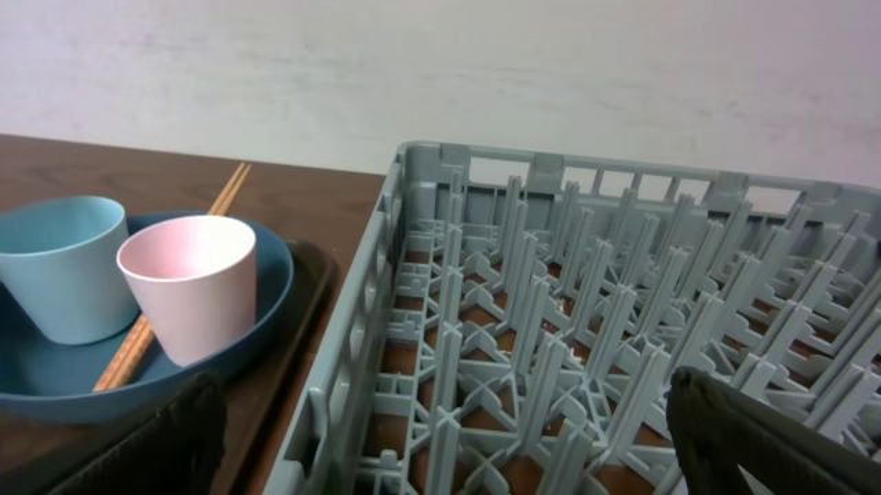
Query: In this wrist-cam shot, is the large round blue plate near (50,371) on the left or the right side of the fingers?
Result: Left
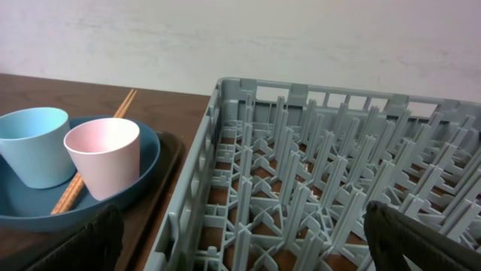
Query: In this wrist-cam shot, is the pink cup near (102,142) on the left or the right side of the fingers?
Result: Left
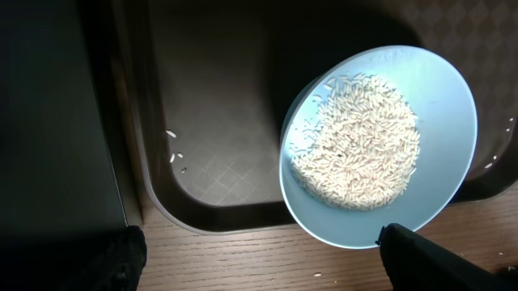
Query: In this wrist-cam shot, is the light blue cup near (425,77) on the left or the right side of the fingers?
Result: Right
